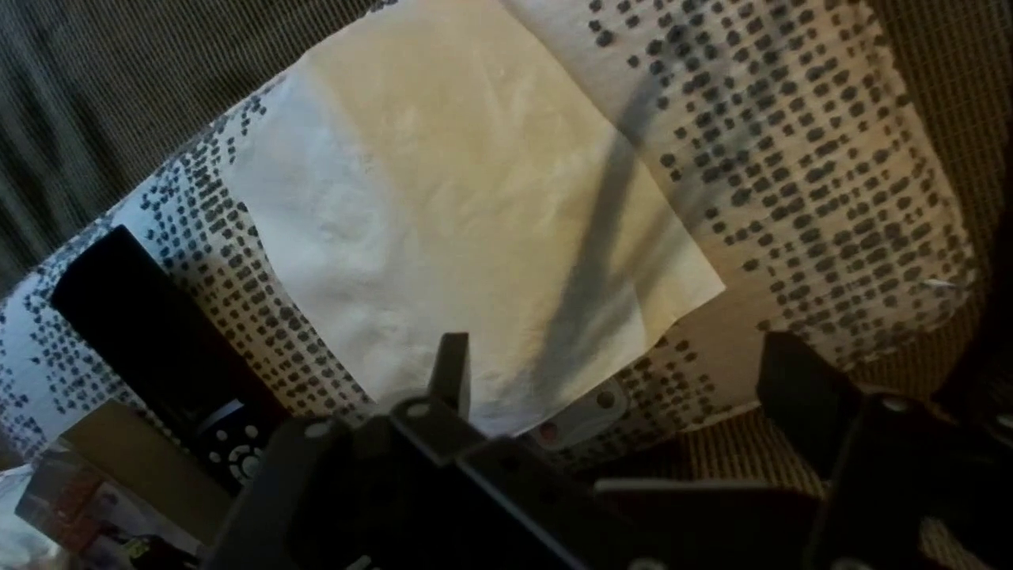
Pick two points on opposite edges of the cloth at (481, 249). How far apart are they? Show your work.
True span ≈ 18.5 cm
Endpoints: (329, 39), (585, 393)
Apparent span = sqrt((585 - 329)^2 + (393 - 39)^2) = 437 px
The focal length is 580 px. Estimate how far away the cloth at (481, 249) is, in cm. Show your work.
Depth = focal length * true span / apparent span = 580 * 18.5 / 437 = 24.6 cm
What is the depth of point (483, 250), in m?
0.238
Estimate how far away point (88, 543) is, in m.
0.324
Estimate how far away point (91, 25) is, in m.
0.472
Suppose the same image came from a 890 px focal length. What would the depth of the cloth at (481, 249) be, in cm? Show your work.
Depth = focal length * true span / apparent span = 890 * 18.5 / 437 = 37.7 cm
